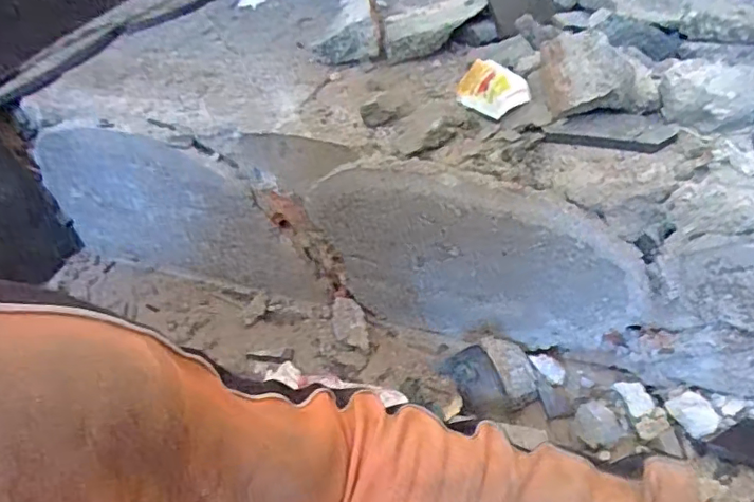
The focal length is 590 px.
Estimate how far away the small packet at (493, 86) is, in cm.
43.7
